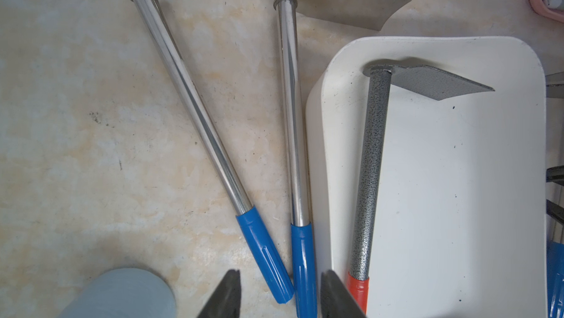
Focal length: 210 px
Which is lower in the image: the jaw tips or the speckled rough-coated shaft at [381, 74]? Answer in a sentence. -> In the image, the jaw tips appear lower than the speckled rough-coated shaft at [381, 74].
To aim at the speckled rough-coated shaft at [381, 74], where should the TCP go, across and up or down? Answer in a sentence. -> The planar move that aligns the end effector with the speckled rough-coated shaft is 11.5 centimetres right and 5.6 centimetres up.
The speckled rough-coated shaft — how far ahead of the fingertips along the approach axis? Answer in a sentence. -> Along the gripper's pointing direction, the speckled rough-coated shaft lies ahead of the fingertips by 16.8 centimetres.
